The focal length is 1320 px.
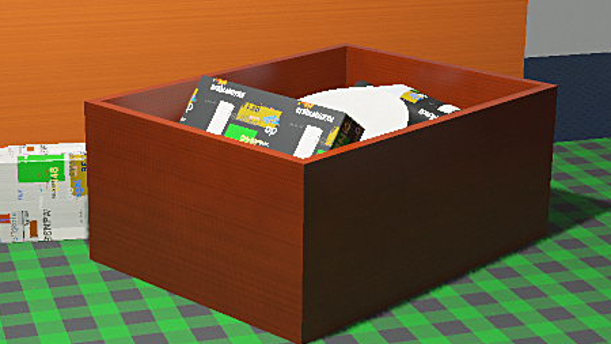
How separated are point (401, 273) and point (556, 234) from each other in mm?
270

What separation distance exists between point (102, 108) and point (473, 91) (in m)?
0.424

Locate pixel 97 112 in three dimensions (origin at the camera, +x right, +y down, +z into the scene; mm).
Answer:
(-207, -59, 1310)

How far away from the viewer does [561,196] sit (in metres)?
1.590

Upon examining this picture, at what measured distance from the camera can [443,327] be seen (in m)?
1.223

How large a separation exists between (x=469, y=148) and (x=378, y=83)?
0.915 feet

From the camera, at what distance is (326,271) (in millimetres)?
1183

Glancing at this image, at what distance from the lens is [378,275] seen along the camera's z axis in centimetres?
124.2

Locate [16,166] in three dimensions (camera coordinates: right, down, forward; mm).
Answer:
(-305, -6, 1391)

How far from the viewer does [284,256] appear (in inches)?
46.03

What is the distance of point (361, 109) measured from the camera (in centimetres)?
140.3

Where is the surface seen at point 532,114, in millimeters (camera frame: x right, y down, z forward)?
(239, -60, 1385)

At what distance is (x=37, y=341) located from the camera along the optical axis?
1180mm

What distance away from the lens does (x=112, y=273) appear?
133.6cm

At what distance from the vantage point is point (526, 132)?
1.382m
